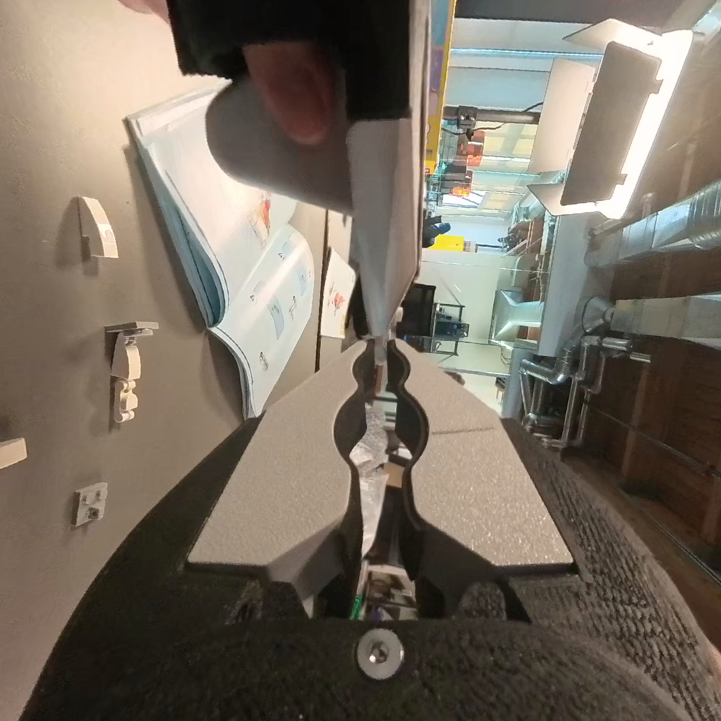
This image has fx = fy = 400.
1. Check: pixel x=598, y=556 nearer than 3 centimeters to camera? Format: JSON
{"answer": false}
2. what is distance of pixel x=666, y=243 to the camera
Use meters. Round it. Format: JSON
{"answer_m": 3.07}
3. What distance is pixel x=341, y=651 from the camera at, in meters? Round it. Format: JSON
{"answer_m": 0.05}
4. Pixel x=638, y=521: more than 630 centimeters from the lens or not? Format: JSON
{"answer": false}
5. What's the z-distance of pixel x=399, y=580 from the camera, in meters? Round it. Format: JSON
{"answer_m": 4.03}
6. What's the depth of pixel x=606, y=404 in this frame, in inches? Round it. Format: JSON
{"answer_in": 179}
